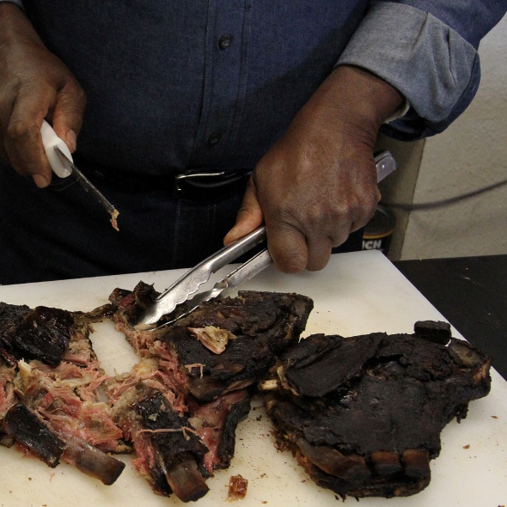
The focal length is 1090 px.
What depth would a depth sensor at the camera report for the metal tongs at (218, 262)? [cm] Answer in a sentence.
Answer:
The distance between the lens and the metal tongs at (218, 262) is 96.4 cm.
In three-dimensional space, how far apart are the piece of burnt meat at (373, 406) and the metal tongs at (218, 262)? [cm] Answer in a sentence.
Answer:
A string stretched from the piece of burnt meat at (373, 406) to the metal tongs at (218, 262) would measure 19.9 cm.
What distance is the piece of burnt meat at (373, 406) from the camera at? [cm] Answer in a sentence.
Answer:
Looking through the camera, the piece of burnt meat at (373, 406) is about 84.0 cm away.
